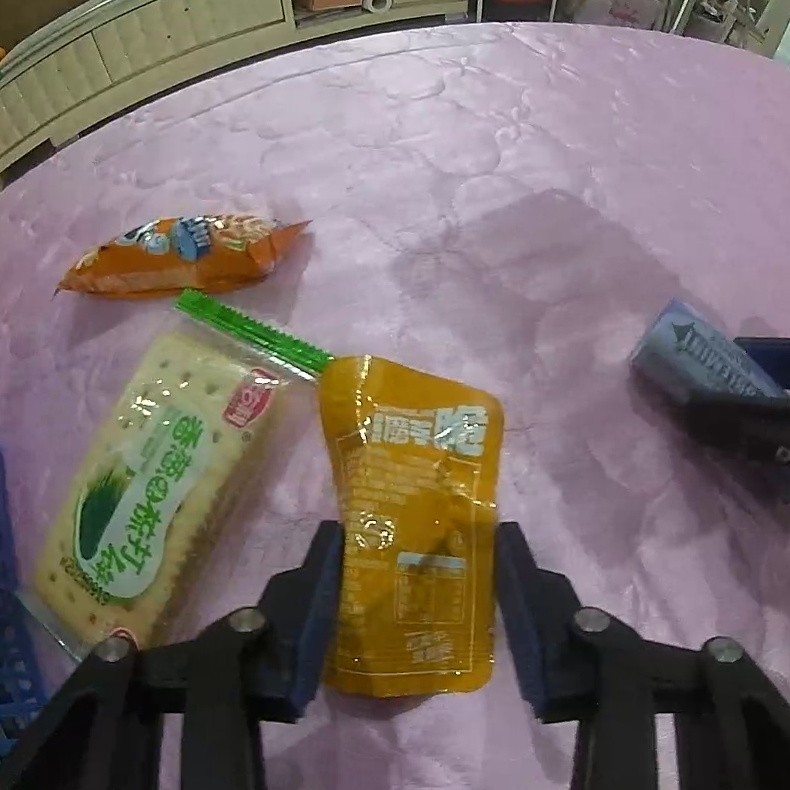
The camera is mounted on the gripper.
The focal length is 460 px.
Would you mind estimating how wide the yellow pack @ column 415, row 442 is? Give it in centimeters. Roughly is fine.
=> 4 cm
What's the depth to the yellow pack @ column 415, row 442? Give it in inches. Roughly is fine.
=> 5 in
